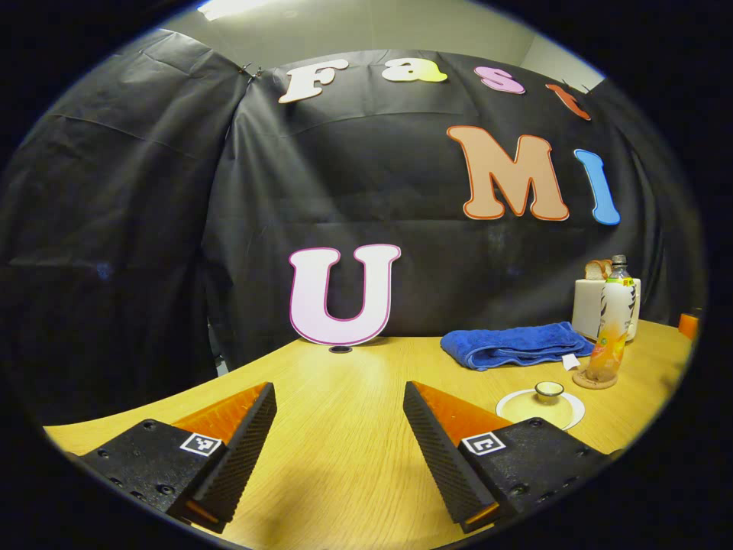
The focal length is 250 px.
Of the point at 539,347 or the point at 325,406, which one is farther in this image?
the point at 539,347

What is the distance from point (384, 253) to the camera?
0.702m

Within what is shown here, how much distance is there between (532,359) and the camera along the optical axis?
379 mm

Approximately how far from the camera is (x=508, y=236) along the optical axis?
613 millimetres

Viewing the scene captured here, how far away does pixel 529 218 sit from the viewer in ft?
1.945

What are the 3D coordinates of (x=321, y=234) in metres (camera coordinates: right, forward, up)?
(-0.137, 0.738, 0.144)

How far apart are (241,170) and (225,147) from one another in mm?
163

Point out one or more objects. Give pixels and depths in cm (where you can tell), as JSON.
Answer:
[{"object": "desk", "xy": [349, 382], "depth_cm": 37.5}, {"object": "bright ceiling light", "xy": [227, 8]}]

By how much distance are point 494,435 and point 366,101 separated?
955 mm

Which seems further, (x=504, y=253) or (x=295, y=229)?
(x=295, y=229)

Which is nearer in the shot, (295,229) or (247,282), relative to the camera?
(247,282)

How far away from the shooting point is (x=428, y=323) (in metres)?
0.692

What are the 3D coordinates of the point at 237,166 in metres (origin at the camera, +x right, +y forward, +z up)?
(-0.434, 0.678, 0.432)

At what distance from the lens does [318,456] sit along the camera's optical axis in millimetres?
170

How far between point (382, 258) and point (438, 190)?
0.916 ft

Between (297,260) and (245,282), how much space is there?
0.177 metres

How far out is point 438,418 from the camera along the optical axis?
95 mm

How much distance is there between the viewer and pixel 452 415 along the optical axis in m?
0.096
